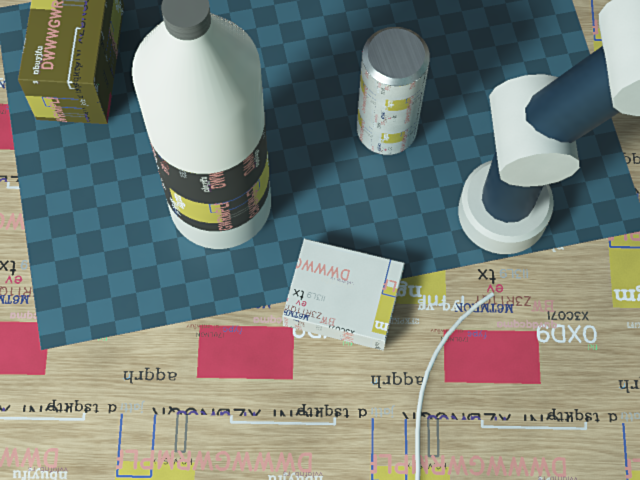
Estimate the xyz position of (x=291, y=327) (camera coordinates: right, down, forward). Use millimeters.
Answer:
(-24, 73, 1010)

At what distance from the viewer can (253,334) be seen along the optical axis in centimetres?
101.0

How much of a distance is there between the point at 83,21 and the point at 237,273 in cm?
25.0

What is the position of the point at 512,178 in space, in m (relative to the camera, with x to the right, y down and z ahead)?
(0.142, -0.046, 0.900)

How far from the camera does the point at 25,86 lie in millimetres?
1021

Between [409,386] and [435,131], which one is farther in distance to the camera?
[435,131]

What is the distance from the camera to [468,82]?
1.097m

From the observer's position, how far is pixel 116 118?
1081 mm

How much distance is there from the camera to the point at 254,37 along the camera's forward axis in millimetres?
1112

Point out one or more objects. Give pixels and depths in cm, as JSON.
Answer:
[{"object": "box", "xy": [343, 294], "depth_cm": 99.4}, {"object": "bottle", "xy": [206, 123], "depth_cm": 82.0}]

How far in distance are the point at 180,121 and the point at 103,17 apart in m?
0.257

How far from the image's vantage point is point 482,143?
1075 millimetres

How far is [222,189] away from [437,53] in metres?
0.290

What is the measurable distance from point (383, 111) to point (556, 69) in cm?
20.3

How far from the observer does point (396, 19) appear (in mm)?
1120

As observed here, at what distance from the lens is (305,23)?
1118 mm

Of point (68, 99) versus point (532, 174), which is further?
point (68, 99)

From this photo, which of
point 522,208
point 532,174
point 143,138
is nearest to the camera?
point 532,174
